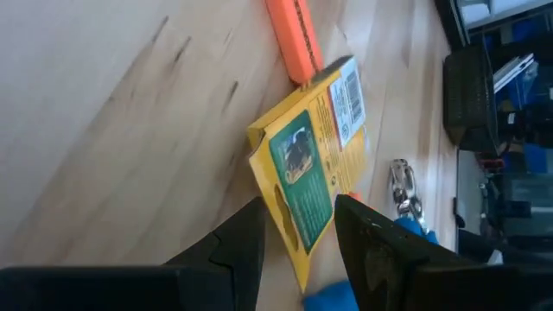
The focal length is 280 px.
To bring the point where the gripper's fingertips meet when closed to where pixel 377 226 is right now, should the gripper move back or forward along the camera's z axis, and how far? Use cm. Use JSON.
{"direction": "back", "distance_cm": 3.3}

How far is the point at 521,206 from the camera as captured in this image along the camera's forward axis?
15.205ft

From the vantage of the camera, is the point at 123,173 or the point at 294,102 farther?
the point at 294,102

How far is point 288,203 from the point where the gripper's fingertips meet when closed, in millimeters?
10

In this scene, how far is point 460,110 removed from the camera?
15.99 inches

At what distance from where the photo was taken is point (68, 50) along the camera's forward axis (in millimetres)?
78

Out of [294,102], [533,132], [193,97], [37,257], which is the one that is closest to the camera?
[37,257]

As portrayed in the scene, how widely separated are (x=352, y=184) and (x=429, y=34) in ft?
1.098

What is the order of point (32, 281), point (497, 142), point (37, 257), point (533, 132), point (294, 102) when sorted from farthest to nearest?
point (533, 132), point (497, 142), point (294, 102), point (37, 257), point (32, 281)

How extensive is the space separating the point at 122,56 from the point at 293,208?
84mm

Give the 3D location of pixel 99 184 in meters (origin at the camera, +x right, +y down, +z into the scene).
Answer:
(-0.052, 0.008, 0.082)

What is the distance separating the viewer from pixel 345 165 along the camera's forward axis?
0.164 metres

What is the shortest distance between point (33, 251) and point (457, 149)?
547 millimetres

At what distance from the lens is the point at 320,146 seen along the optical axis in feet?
0.463

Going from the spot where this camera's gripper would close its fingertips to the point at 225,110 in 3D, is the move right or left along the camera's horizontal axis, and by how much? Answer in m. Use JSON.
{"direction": "left", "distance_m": 0.032}

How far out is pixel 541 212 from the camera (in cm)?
444.5

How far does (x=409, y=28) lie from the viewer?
0.323 meters

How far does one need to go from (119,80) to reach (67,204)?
0.130 feet

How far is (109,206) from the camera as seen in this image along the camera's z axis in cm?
8.3

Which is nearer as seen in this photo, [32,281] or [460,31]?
[32,281]

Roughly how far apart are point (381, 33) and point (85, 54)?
24.8 centimetres

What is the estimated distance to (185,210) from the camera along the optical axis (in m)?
0.101

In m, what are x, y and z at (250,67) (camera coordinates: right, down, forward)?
(-0.013, -0.042, 0.130)

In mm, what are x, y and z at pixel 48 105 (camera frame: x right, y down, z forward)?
(-62, -14, 74)

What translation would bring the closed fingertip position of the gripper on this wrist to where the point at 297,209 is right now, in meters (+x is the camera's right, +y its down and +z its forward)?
(-0.002, 0.003, 0.013)

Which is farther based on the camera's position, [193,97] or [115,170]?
[193,97]
